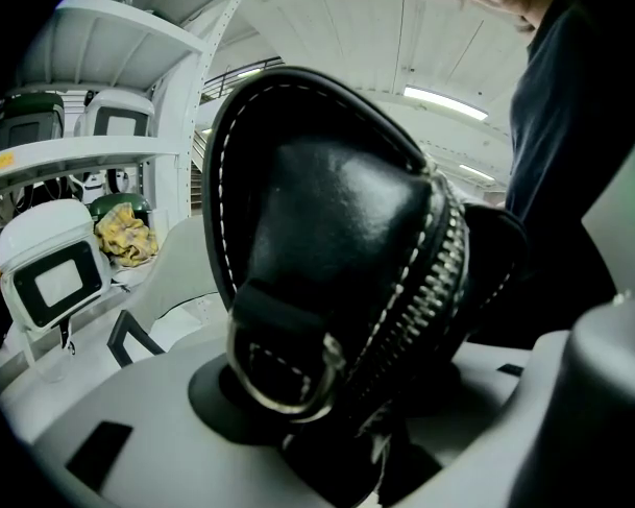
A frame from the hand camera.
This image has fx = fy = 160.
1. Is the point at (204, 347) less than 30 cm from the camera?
No
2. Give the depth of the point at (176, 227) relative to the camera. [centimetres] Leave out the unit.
40.0
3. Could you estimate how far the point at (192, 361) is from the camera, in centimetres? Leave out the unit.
34.3
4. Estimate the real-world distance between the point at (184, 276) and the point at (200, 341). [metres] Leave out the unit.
0.221
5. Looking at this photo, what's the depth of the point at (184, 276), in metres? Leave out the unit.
0.420
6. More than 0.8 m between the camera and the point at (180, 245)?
No
